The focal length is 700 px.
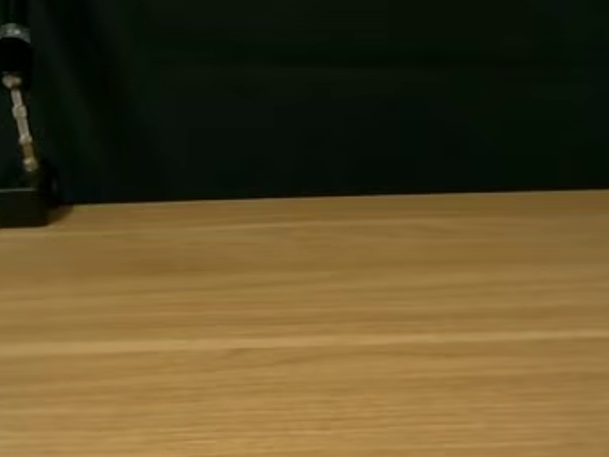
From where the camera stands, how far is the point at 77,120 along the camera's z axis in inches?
27.90

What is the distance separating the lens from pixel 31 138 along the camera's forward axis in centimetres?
60.6

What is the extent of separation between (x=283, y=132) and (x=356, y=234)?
196 mm

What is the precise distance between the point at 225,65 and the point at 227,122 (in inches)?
2.18

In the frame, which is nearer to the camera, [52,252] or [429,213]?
[52,252]

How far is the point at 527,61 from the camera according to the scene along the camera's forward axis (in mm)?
687

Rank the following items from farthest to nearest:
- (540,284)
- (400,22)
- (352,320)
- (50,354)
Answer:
(400,22) > (540,284) > (352,320) > (50,354)

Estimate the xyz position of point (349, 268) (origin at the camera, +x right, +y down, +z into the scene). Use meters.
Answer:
(0.032, 0.030, 0.503)

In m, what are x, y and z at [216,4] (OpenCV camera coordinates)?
(-0.083, -0.209, 0.670)

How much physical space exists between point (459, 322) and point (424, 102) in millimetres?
320

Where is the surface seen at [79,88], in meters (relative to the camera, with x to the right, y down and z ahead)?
(-0.225, -0.139, 0.698)

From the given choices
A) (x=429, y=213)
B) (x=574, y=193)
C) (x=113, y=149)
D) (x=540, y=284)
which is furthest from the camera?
(x=113, y=149)

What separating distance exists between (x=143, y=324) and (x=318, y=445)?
0.520 ft

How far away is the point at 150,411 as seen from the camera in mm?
356

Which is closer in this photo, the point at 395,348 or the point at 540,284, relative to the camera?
the point at 395,348

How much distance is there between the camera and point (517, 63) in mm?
688

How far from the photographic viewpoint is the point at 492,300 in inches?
18.13

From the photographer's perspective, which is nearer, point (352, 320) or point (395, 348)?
point (395, 348)

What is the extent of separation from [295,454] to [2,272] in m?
0.292

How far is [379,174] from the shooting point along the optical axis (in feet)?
2.386

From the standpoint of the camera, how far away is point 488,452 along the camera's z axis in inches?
12.89

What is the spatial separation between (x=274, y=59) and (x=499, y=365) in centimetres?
40.3

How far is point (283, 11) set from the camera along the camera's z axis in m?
0.671
